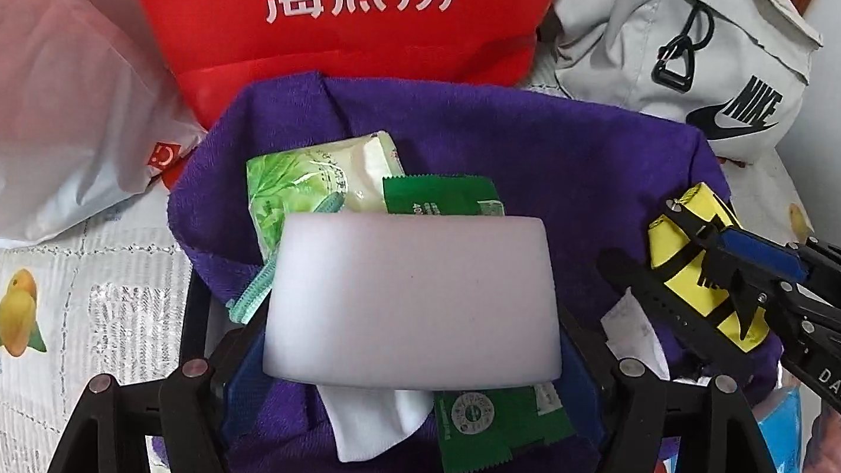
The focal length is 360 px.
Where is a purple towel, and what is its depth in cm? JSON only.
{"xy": [583, 168], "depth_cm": 21.9}
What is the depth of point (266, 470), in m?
0.103
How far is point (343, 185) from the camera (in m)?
0.156
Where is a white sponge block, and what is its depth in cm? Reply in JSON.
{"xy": [376, 300], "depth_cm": 9.2}
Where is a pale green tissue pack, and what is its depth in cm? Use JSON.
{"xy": [288, 180], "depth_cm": 15.8}
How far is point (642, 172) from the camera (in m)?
0.218
